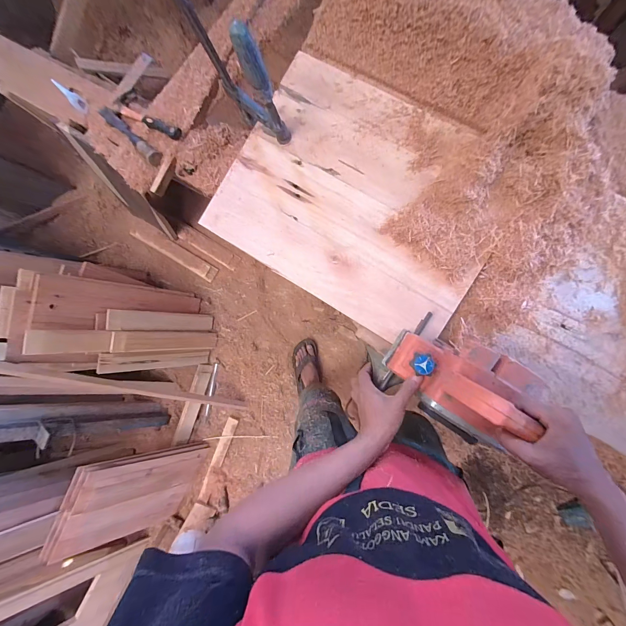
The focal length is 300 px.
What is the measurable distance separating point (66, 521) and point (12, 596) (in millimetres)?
594

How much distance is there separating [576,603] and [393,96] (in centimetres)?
220.7

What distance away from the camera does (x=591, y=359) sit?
1.750 ft

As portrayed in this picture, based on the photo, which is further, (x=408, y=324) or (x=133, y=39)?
(x=133, y=39)

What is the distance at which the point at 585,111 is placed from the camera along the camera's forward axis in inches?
19.25

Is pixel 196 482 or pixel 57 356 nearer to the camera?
pixel 57 356

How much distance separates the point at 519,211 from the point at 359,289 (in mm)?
308

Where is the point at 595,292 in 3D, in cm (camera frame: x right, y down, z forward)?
(51.6, -3.7, 54.0)

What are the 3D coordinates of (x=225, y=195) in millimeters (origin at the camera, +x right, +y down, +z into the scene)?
(-181, -245, 614)

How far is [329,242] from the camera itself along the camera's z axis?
0.571 meters

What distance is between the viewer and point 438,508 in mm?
320

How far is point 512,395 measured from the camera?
0.444 m

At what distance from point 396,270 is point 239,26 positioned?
16.58 inches

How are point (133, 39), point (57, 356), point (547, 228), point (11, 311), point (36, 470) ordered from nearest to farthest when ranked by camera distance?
1. point (547, 228)
2. point (11, 311)
3. point (57, 356)
4. point (36, 470)
5. point (133, 39)

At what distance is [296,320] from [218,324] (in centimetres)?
40.9

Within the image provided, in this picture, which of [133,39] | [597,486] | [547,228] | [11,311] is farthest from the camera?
[133,39]

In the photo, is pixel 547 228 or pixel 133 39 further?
pixel 133 39

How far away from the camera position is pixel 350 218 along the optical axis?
22.50 inches

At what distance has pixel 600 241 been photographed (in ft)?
1.778

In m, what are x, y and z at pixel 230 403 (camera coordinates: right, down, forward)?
(-0.432, 0.473, 1.551)

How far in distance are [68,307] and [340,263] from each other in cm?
108.4

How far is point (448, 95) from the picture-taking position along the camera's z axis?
1.811ft

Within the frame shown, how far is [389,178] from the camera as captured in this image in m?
0.564
